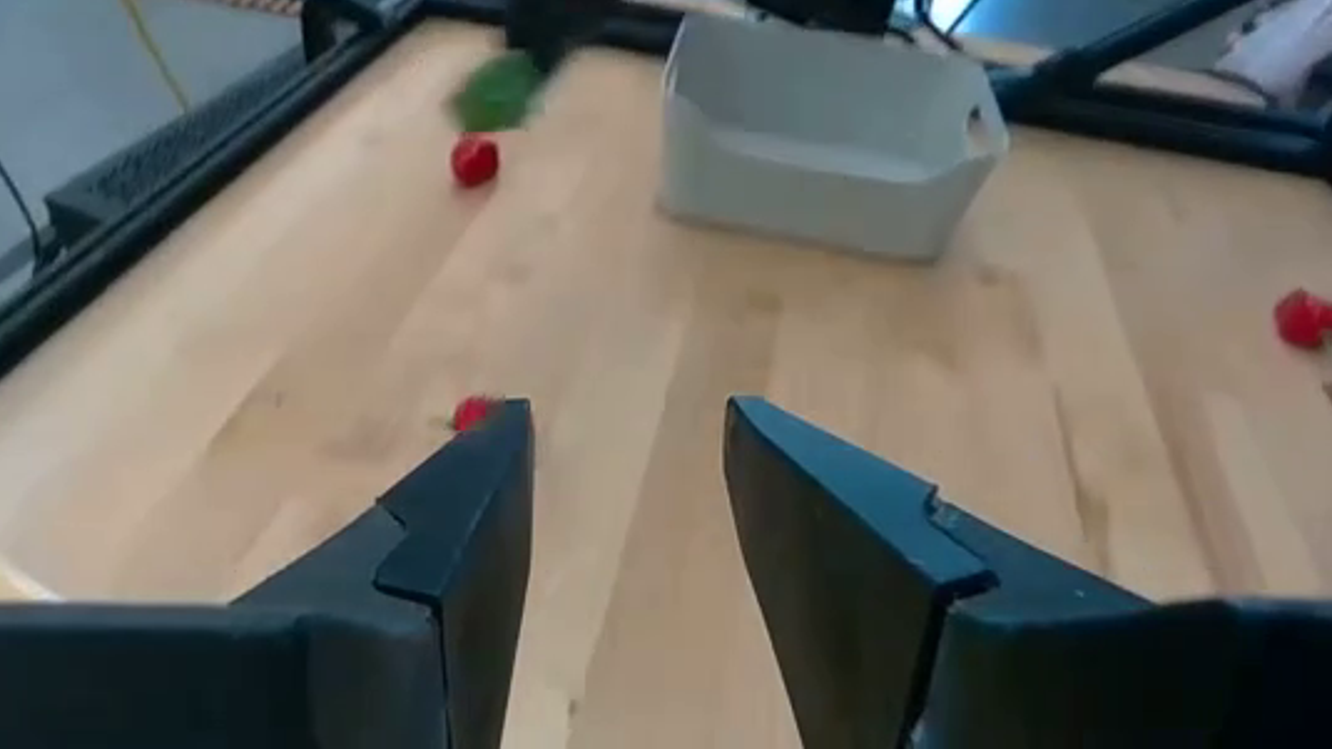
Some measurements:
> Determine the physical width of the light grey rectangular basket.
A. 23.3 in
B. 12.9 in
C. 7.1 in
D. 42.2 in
C
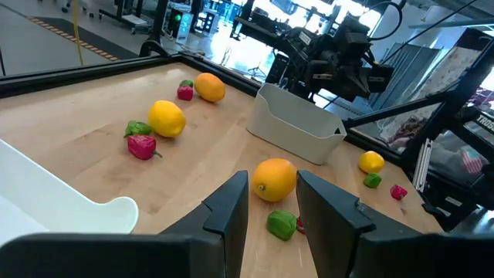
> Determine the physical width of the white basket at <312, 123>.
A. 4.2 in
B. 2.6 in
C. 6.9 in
C
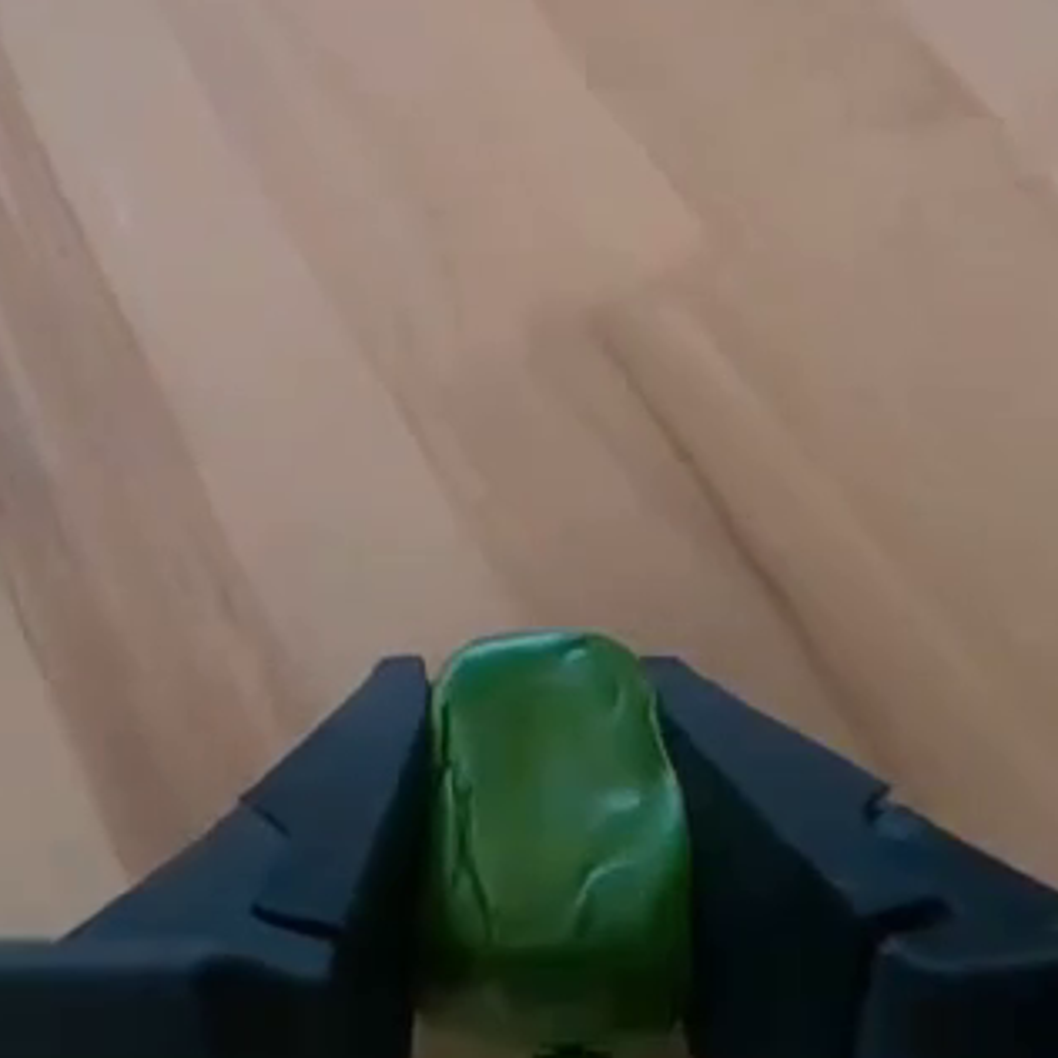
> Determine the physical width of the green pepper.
0.8 in
